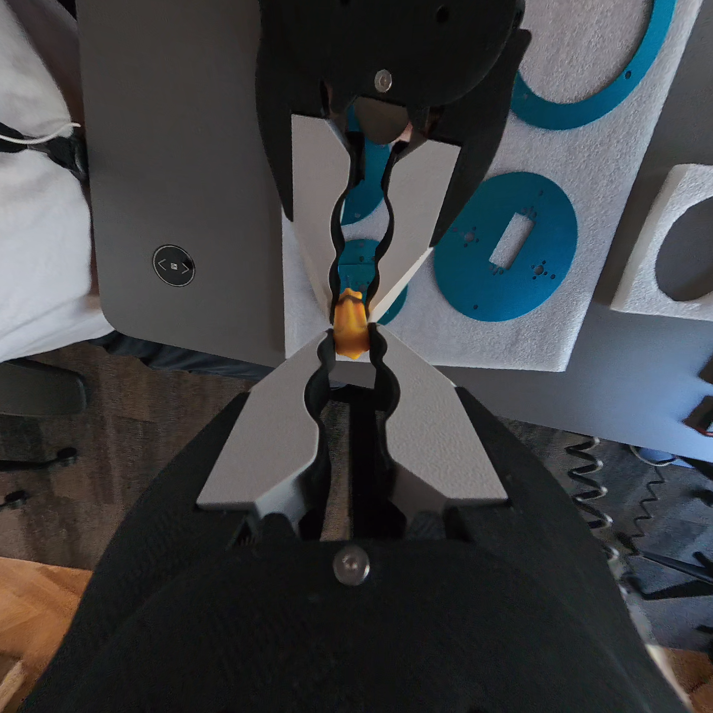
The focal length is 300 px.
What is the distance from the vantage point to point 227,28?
19.9 centimetres

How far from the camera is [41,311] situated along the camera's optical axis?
249 mm

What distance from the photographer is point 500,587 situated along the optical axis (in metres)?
0.047

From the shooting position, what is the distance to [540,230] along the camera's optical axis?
24.9 cm

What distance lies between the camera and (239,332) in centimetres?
28.3

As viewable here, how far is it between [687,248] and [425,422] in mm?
343

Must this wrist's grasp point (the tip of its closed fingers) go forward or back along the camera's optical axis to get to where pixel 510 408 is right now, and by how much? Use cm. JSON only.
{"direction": "forward", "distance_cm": 17.0}

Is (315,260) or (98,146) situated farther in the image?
(98,146)

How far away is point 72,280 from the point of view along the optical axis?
10.05 inches

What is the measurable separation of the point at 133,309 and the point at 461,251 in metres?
0.297

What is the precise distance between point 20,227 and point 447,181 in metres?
0.279

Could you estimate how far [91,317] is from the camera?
0.306m

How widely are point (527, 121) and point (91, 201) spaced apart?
347 millimetres

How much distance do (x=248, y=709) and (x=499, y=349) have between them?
30.2 cm

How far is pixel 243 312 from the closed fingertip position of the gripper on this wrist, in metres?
0.162

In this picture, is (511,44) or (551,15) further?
(551,15)

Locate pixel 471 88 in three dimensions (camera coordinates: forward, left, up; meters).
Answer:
(0.102, -0.039, 0.091)

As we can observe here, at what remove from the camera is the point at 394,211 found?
5.24 inches

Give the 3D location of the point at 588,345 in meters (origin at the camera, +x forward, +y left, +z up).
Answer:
(0.296, -0.229, 0.011)

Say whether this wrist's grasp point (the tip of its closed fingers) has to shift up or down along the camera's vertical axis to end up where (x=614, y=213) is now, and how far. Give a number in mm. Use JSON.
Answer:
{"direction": "up", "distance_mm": 105}

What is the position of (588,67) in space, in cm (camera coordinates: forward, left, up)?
(20.9, -16.2, 20.2)

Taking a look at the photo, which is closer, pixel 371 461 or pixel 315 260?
pixel 315 260

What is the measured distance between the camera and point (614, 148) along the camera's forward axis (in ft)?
0.749

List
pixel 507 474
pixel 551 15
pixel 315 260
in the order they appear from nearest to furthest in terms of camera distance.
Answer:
pixel 507 474 < pixel 315 260 < pixel 551 15

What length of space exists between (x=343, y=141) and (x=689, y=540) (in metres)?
2.303

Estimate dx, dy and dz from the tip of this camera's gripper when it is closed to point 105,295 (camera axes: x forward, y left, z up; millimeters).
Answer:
(114, 222, 41)

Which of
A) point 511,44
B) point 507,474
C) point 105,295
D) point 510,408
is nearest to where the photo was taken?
point 507,474
